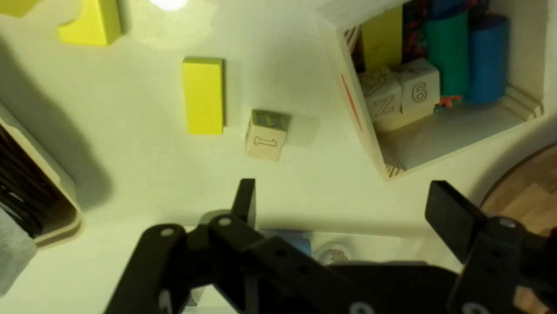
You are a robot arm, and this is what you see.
Q: Seen from the camera, does reaching the white block at column 381, row 88 from its left put the hand between the yellow block at column 202, row 70 and the white block at column 381, row 88?
A: Yes
Q: Taking error as where the robot ended minus where it should be, in image x increasing rightward: if it should be at the white block at column 381, row 88 but ended at the yellow block at column 202, row 70, is the error negative or positive?
A: Negative
